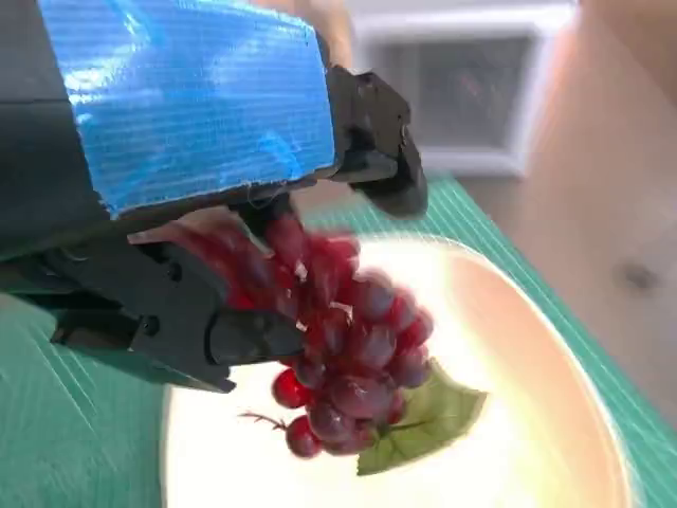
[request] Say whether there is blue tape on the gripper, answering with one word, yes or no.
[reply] Yes
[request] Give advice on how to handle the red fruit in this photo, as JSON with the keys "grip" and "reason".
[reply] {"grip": "gentle", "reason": "squeezing hard could crush the grapes or pull them off the bunch"}
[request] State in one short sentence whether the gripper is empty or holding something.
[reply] The gripper is holding a bunch of red grapes.
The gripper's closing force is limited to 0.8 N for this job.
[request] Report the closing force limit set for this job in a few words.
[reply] 0.8 N
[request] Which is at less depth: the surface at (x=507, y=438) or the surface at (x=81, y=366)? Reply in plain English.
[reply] Of the surface at (x=507, y=438) and the surface at (x=81, y=366), the lower depth value goes to the surface at (x=507, y=438).
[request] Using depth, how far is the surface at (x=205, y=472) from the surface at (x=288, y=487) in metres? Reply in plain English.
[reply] The distance from the surface at (x=205, y=472) to the surface at (x=288, y=487) is 0.05 metres.
